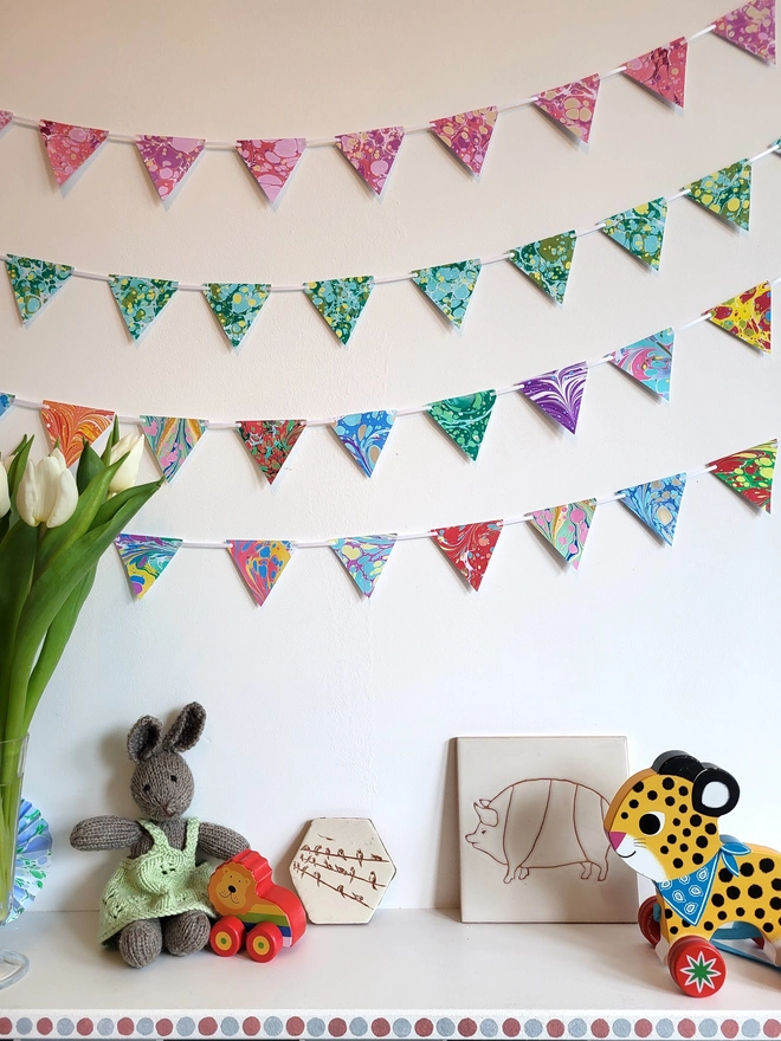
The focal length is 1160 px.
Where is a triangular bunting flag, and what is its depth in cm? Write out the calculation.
Location: (470, 548)
Opposite edges: (471, 524), (472, 588)
Apparent size = √((472 - 471)² + (588 - 524)²) = 64 px
True size ≈ 5.5 cm
Distance = focal length · true size / apparent size = 1160 · 5.5 / 64 = 99.7 cm
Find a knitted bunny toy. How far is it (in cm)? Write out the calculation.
Location: (159, 848)
Opposite edges: (147, 964), (182, 709)
Apparent size = √((182 - 147)² + (964 - 709)²) = 257 px
True size ≈ 21.3 cm
Distance = focal length · true size / apparent size = 1160 · 21.3 / 257 = 96.1 cm
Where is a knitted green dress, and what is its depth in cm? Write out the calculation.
Location: (155, 884)
Opposite edges: (99, 926), (197, 845)
Apparent size = √((197 - 99)² + (926 - 845)²) = 127 px
True size ≈ 10.3 cm
Distance = focal length · true size / apparent size = 1160 · 10.3 / 127 = 94.1 cm
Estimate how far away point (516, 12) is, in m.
1.02
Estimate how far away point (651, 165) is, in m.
1.02
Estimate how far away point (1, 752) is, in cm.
89.7
